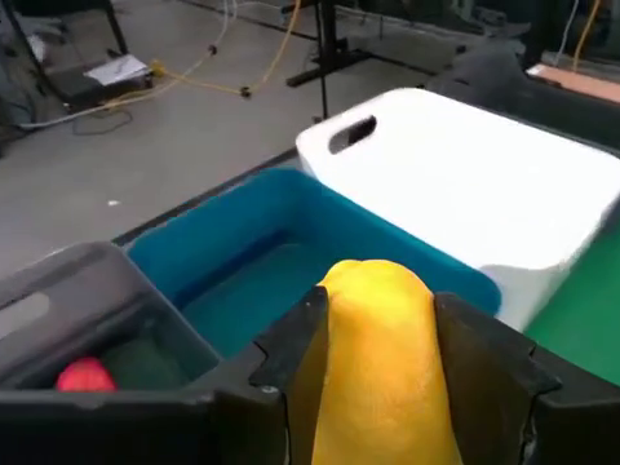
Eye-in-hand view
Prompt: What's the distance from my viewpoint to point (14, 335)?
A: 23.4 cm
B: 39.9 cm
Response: A

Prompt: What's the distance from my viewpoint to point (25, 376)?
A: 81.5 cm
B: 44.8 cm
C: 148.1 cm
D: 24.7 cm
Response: D

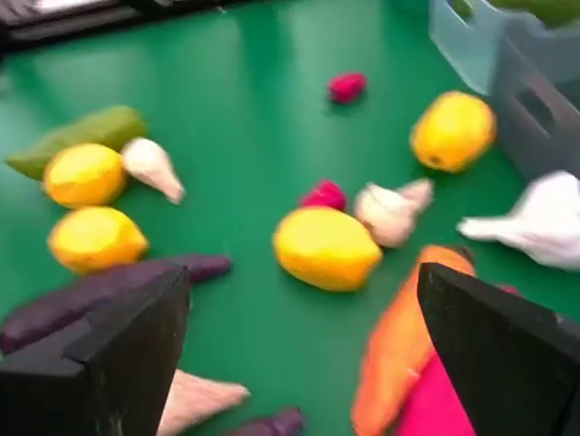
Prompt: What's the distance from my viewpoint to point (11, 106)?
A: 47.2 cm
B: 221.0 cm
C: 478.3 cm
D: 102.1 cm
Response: A

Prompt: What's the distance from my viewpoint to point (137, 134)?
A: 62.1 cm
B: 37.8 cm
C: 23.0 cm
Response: B

